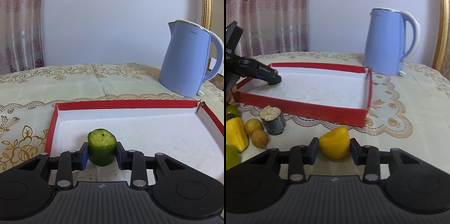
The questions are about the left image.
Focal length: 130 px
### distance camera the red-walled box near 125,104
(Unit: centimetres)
22.0 cm

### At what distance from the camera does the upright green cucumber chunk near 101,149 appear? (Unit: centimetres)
12.6 cm

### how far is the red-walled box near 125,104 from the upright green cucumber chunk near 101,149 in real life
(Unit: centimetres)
11.2 cm

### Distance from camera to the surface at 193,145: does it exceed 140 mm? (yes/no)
Yes

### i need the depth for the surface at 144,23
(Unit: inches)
29.8 in

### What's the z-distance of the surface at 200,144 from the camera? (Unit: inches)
7.8 in

